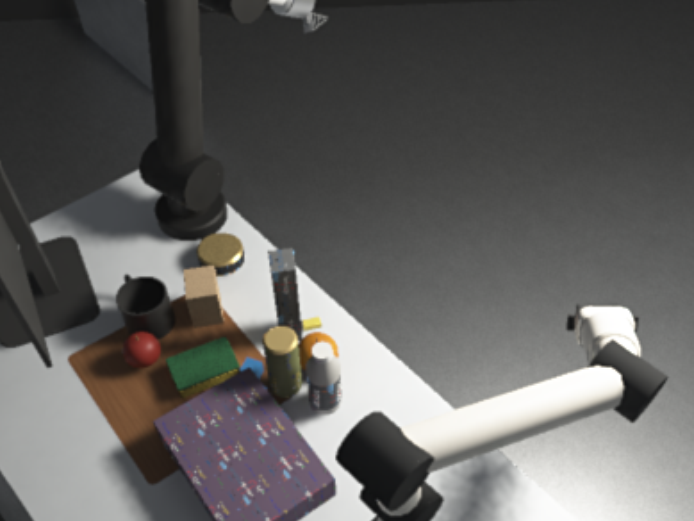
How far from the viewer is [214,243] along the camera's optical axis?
139.9 cm

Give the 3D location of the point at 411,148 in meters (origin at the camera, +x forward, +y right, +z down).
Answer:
(2.762, 0.239, -0.411)

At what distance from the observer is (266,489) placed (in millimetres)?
1050

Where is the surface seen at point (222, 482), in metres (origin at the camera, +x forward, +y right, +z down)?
(1.059, -0.179, 0.319)

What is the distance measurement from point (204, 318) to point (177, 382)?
136mm

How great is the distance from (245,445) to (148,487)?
16.3 centimetres

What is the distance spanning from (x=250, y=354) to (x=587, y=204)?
1678 mm

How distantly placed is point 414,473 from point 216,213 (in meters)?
0.84

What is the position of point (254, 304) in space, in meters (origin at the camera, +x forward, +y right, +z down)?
(1.348, -0.167, 0.080)

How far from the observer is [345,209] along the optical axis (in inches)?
100.55

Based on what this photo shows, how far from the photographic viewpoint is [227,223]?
1.48 m

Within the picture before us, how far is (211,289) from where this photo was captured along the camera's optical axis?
1.26 metres

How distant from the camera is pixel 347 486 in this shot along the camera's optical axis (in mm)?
1112

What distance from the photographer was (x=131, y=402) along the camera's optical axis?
47.85 inches

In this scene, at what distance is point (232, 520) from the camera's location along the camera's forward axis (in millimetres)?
1022

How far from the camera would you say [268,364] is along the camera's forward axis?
1155 mm
